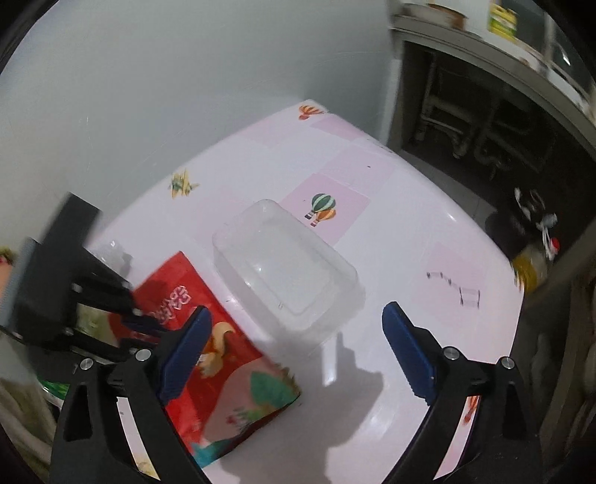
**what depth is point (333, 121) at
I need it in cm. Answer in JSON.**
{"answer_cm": 41.6}

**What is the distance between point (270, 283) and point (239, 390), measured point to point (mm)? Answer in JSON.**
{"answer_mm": 100}

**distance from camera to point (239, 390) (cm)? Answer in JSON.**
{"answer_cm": 16.6}

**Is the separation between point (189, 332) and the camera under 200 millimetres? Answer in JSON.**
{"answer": true}

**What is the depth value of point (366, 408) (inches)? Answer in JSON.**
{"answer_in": 6.2}

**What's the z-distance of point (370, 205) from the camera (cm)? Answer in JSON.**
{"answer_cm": 28.5}

